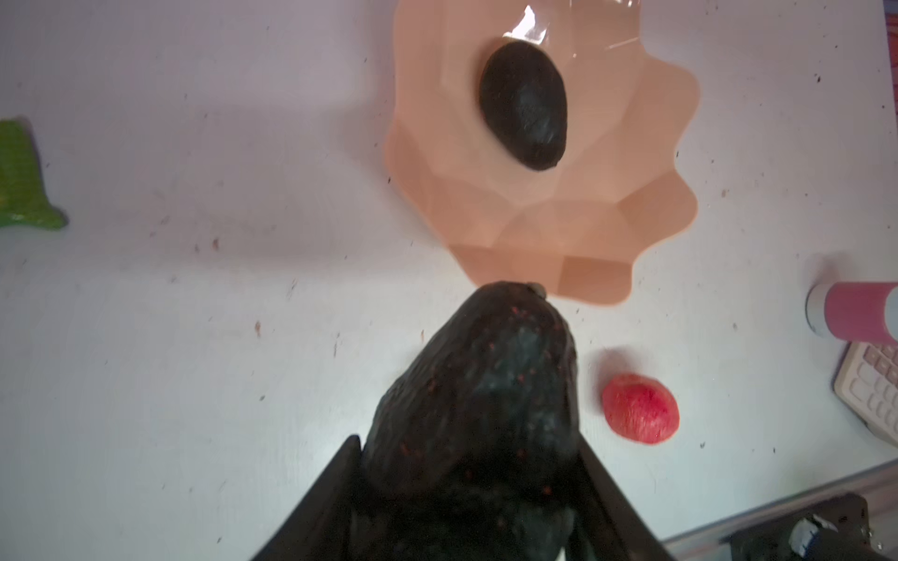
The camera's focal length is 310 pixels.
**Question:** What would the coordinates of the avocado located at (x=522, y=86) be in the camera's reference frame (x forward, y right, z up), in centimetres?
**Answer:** 23.3, 5.3, 13.1

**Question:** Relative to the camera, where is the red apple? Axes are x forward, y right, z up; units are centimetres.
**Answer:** 25.4, 15.3, -10.0

